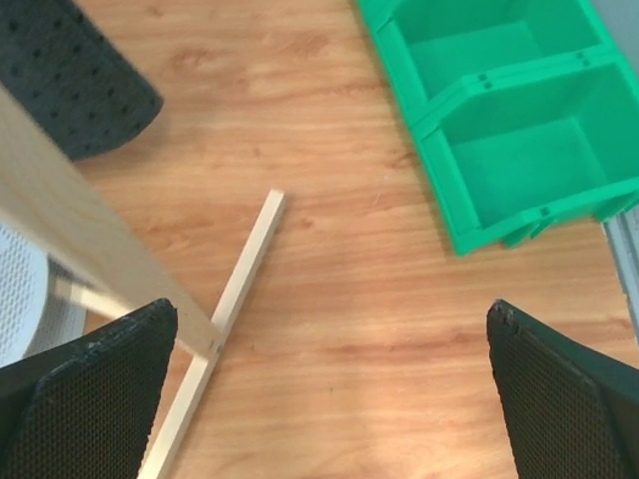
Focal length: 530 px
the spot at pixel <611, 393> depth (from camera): 8 cm
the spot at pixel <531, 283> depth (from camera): 43 cm
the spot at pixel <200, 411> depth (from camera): 40 cm
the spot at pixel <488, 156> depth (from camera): 47 cm
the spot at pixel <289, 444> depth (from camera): 39 cm
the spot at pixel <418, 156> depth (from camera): 48 cm
